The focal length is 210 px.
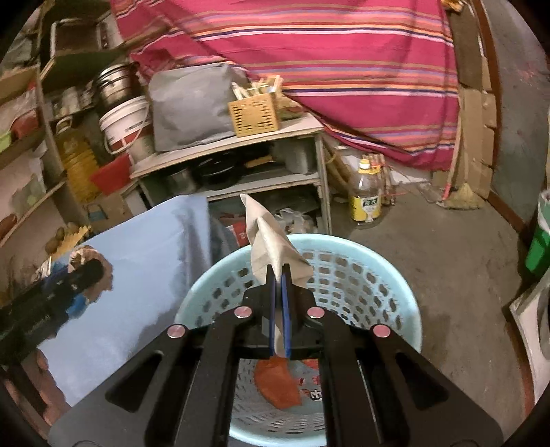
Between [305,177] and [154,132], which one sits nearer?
[305,177]

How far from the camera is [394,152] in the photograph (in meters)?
1.006

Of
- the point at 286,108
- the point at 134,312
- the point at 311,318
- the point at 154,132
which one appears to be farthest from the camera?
the point at 154,132

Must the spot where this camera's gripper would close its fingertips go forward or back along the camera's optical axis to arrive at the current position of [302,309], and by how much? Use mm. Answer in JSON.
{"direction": "back", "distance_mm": 46}

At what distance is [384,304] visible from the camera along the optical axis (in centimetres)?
21.2

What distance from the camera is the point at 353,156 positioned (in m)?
1.087

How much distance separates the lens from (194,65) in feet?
2.501

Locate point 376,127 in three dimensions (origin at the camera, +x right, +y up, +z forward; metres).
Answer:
(0.519, 0.467, 0.916)

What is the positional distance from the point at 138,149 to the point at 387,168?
4.420 ft

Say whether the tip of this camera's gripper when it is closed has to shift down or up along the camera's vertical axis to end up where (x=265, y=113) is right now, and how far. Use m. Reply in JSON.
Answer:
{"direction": "up", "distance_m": 0.376}

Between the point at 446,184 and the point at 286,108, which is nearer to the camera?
the point at 286,108

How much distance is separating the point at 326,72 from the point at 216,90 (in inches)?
20.03

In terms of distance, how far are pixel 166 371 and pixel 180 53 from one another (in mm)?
1183

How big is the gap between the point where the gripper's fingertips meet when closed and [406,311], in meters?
0.143

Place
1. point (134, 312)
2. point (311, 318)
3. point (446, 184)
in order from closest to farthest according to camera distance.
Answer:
point (311, 318)
point (134, 312)
point (446, 184)

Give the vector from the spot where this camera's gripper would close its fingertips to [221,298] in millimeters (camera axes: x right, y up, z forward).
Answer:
(-72, -69, 132)

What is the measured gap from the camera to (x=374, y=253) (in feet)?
0.738

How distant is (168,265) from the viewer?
1.016 ft

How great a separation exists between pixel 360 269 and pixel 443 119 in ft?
4.040

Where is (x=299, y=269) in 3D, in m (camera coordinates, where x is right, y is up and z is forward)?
(0.015, -0.031, 0.130)

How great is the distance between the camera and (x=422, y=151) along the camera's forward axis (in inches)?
38.21

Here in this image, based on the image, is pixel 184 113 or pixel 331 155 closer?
pixel 184 113

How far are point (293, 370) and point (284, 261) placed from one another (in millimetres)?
287

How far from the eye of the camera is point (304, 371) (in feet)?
0.921

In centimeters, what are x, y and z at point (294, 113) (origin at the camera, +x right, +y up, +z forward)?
(8.1, 43.1, 79.4)

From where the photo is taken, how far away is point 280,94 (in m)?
0.721

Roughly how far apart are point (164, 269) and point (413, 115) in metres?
1.237
